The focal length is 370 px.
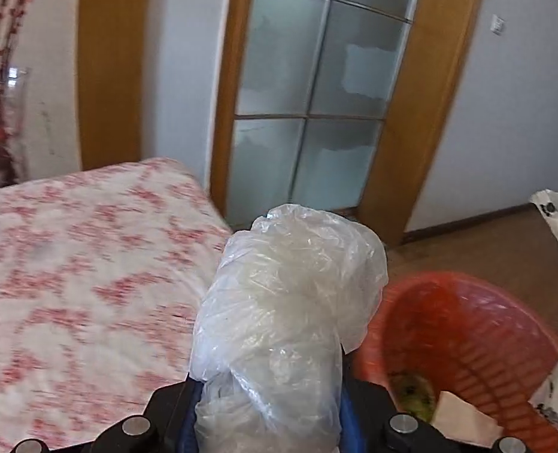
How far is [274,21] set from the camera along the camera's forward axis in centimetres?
118.9

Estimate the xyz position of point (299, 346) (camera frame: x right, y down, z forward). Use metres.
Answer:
(0.006, 0.032, 0.096)

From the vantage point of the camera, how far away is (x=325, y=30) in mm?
1305

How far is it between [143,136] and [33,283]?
699mm

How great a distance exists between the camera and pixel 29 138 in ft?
2.408

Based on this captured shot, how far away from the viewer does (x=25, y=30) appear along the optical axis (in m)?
0.580

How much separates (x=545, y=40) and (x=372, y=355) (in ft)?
7.558

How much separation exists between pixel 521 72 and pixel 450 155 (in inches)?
28.42

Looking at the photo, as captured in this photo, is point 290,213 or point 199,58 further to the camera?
point 199,58

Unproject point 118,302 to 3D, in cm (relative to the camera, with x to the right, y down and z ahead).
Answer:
(-13.8, 6.3, 29.3)

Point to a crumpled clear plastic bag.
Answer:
(285, 305)

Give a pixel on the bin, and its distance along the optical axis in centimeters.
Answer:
[470, 328], 43.5 centimeters

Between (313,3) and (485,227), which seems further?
(485,227)

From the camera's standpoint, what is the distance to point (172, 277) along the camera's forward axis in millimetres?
332

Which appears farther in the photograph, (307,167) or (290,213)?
(307,167)

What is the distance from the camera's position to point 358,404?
0.270 feet

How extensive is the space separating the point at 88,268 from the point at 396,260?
1632mm

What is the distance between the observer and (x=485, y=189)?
208.4 centimetres

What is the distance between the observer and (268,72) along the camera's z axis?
4.285 ft
